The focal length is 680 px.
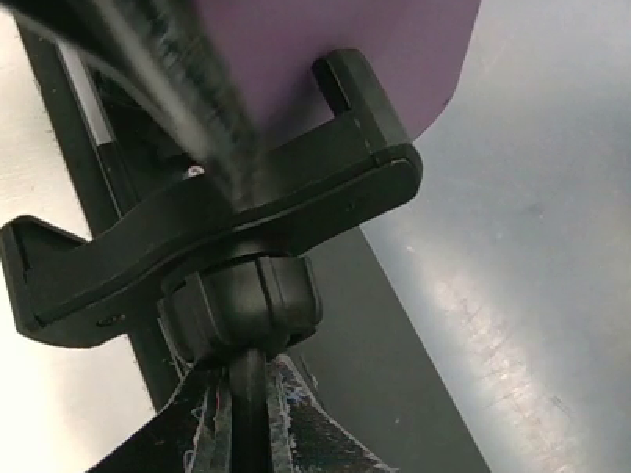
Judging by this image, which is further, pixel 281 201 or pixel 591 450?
pixel 591 450

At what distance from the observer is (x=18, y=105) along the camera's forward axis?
407 mm

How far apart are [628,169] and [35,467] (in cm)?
41.8

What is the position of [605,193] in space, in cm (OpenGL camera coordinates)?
(19.0, 2.7, -46.8)

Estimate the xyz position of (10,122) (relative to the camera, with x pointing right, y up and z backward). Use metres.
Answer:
(-0.184, 0.068, -0.399)

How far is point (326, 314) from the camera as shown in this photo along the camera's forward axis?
0.374 m

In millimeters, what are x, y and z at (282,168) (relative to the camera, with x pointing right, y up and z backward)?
(-6, 11, -118)

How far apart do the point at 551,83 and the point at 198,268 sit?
45.5 centimetres

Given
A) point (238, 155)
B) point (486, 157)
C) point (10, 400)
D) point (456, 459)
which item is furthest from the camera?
point (486, 157)

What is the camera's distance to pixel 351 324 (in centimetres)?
37.4

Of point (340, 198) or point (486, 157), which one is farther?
point (486, 157)

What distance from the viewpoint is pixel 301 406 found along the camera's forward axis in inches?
4.22

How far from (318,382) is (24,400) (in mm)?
147

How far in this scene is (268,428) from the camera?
99 millimetres

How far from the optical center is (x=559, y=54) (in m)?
0.536

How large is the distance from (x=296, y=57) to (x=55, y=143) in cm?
31.9

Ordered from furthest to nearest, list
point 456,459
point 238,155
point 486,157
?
point 486,157, point 456,459, point 238,155

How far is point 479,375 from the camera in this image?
376mm

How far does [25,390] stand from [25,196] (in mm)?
116

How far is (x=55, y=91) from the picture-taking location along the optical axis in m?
0.418

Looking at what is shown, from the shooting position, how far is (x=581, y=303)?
41.6 centimetres

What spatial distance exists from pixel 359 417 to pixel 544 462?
0.330ft

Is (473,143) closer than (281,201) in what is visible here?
No
